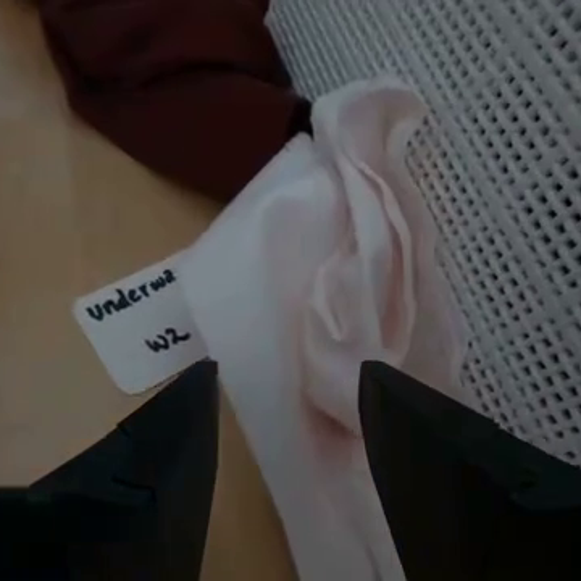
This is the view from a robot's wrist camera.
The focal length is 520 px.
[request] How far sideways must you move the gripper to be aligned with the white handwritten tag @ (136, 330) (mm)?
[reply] 42 mm to the left
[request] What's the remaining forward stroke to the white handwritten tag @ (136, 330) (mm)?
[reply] 52 mm
